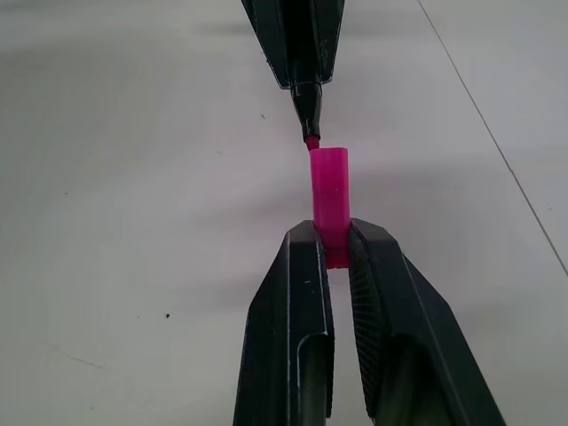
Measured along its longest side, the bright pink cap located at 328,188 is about 3.2 cm.
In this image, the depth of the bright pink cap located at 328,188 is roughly 9.4 cm.
